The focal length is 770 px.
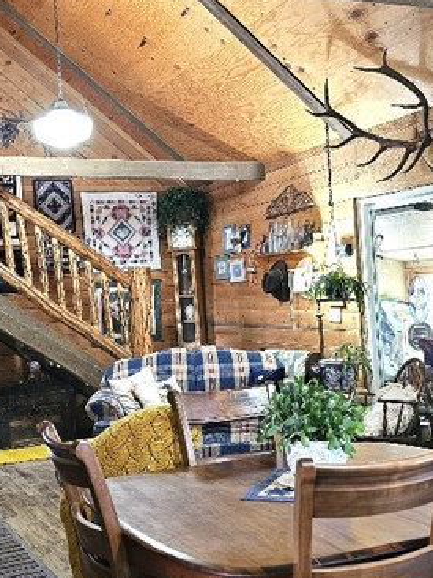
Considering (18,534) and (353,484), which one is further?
(18,534)

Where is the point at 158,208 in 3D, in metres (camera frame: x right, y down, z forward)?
(-0.71, -0.97, 9.21)

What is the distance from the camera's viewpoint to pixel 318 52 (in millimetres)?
5758

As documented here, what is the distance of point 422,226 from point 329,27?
176cm

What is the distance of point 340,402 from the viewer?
2.45m

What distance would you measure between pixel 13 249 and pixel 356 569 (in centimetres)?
581

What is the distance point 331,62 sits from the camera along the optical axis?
19.1 ft

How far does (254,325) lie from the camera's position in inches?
331

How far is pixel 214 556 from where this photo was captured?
1910 millimetres

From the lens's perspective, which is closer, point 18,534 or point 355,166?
point 18,534

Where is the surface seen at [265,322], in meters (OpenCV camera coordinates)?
(0.51, 0.35, 8.17)

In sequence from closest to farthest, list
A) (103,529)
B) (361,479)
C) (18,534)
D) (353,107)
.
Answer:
(361,479)
(103,529)
(18,534)
(353,107)

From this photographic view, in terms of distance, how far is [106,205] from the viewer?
8920mm

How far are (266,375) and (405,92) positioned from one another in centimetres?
248

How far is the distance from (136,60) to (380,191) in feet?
8.60

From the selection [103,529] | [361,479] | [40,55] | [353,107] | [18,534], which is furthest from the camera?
[40,55]

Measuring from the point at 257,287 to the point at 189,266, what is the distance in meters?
1.27

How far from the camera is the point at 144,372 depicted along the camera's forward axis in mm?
4898

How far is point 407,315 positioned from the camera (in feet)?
21.3

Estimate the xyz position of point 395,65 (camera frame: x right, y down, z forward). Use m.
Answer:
(1.27, -1.59, 5.52)

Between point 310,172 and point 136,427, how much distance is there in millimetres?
4396

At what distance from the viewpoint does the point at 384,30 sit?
5.23 m
